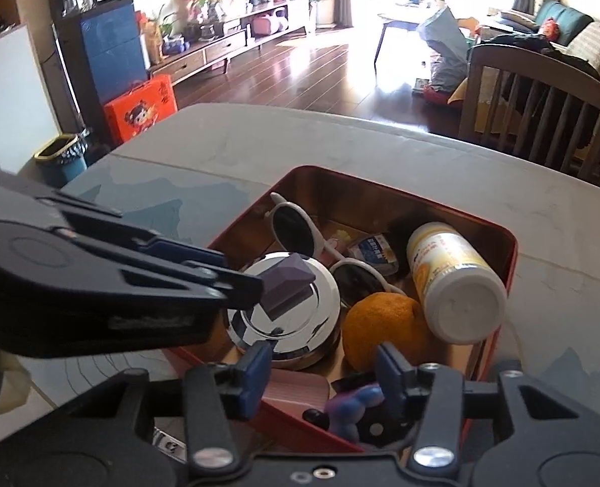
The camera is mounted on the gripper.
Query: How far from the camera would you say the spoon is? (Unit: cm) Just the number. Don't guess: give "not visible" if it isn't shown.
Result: not visible
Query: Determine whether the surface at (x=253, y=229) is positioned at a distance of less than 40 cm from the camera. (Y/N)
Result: Y
